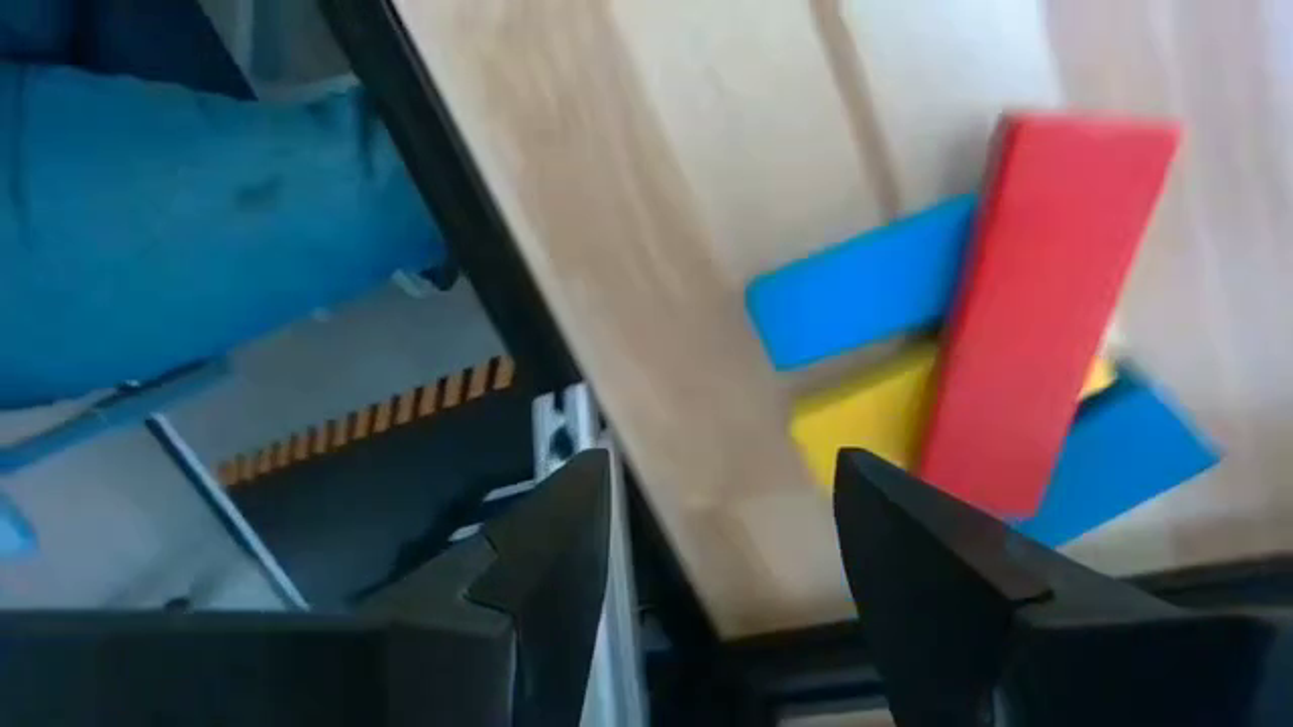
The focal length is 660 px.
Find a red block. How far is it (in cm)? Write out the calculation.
Position in the image: (1079, 170)
Endpoints: (962, 278), (1104, 327)
Apparent size = sqrt((1104 - 962)**2 + (327 - 278)**2) = 150 px
Actual size ~ 3.0 cm
Distance from the camera = focal length * actual size / apparent size = 660 * 3.0 / 150 = 13.2 cm
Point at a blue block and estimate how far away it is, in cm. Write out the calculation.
Position in the image: (859, 293)
Endpoints: (855, 237), (894, 334)
Apparent size = sqrt((894 - 855)**2 + (334 - 237)**2) = 105 px
Actual size ~ 2.6 cm
Distance from the camera = focal length * actual size / apparent size = 660 * 2.6 / 105 = 16.3 cm
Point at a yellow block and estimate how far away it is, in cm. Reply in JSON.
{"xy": [863, 414], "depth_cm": 17.2}
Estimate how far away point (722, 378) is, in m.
0.19
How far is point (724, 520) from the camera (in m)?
0.21
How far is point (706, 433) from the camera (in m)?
0.20
